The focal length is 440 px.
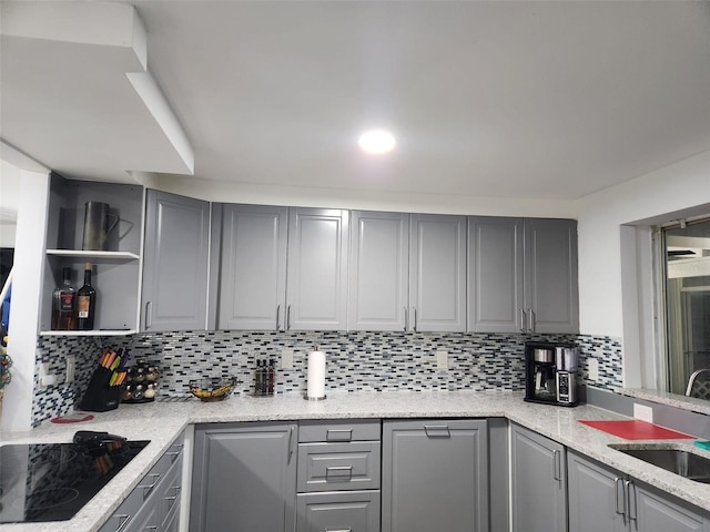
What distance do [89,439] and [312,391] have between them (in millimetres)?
1325

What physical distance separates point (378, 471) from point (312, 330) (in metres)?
0.96

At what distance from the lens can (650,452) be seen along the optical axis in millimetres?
2057

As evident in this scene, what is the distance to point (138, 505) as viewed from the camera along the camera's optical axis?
1598mm

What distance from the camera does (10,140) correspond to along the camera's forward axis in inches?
70.0

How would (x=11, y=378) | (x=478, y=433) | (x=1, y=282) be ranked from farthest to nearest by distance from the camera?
(x=1, y=282)
(x=478, y=433)
(x=11, y=378)

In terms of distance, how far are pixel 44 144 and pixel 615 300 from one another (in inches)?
125

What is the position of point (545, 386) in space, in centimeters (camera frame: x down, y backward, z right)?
(82, -297, 129)

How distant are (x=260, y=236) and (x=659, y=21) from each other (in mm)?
2274

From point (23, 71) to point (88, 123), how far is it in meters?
0.36

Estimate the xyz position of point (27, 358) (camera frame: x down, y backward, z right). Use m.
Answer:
(0.44, -2.09, -1.56)

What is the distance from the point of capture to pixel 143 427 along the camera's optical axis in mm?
2154

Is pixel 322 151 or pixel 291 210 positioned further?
pixel 291 210

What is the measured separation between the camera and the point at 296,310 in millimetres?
2875

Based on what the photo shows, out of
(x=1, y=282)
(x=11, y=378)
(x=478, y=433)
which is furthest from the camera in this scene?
(x=1, y=282)

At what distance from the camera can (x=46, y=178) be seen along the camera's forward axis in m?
2.19

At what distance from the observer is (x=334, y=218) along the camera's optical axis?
117 inches

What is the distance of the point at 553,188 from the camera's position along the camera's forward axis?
293 centimetres

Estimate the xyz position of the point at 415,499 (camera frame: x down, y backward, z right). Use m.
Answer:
(1.37, -2.57, 0.36)

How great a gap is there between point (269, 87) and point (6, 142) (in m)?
1.13

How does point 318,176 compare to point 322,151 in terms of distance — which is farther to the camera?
point 318,176

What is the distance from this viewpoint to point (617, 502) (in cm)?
184

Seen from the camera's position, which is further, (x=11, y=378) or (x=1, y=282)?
(x=1, y=282)
